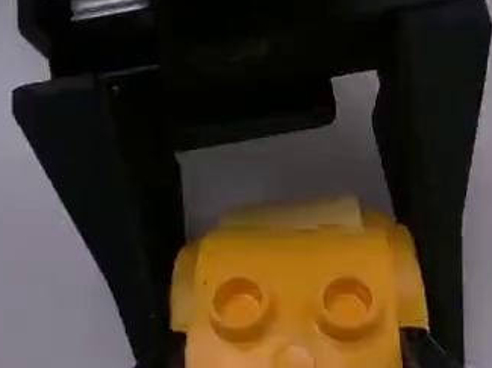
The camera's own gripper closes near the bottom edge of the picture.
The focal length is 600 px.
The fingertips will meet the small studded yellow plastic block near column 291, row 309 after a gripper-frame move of 0.1cm to the left, 1.2cm up and 0.1cm back.
